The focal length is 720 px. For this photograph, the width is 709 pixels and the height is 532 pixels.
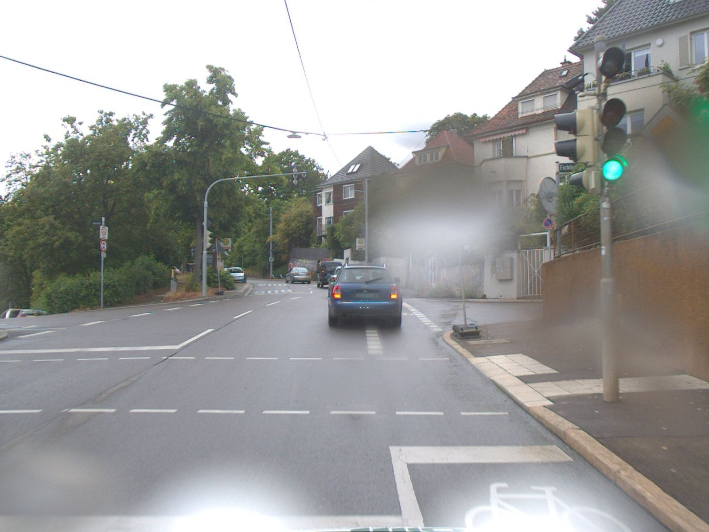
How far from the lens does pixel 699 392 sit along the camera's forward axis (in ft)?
24.7

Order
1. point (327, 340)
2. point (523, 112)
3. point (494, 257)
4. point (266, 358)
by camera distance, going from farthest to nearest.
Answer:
point (523, 112) > point (494, 257) > point (327, 340) > point (266, 358)

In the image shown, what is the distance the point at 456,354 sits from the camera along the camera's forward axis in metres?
11.7

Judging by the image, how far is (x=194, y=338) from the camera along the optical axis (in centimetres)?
1408

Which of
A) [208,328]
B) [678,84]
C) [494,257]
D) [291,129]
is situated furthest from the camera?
[494,257]

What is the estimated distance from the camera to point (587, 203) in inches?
469

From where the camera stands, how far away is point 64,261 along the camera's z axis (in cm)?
3956

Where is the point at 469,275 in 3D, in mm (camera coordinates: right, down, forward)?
(5170, 380, 31895)

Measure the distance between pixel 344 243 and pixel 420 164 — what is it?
1334 centimetres

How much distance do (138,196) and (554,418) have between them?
120ft

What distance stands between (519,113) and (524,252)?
22034 millimetres

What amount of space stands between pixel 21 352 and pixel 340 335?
5955 millimetres

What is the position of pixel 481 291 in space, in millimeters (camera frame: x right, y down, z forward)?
(5549, 1078, 31247)

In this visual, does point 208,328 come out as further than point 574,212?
Yes

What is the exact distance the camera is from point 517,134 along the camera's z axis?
48.6 meters

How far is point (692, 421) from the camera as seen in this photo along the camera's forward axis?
6.22 m

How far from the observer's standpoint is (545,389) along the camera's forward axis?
27.2ft

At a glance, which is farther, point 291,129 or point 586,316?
point 291,129

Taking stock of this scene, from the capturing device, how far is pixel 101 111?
3980 cm

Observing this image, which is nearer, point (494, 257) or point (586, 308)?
point (586, 308)

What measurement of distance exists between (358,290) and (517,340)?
13.3 feet

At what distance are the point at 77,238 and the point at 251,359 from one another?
95.2 feet

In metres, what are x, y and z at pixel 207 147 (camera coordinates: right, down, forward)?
(-7.70, -5.89, 37.61)
